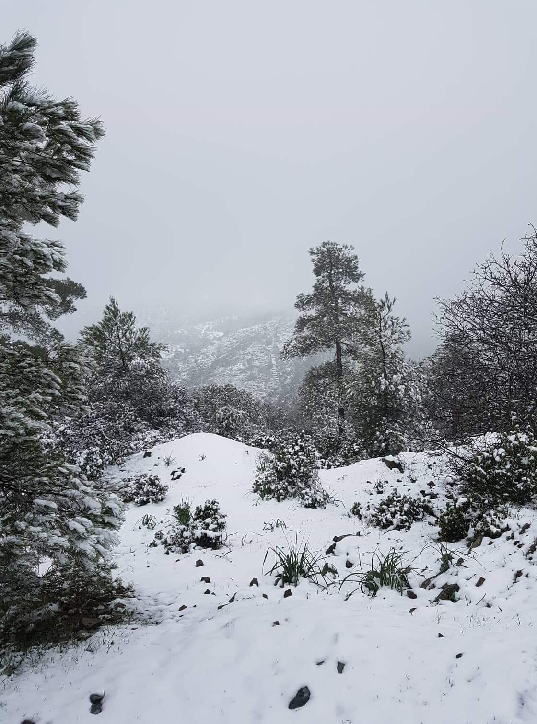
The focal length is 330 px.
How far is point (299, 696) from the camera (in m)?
2.11
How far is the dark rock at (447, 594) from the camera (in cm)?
320.5
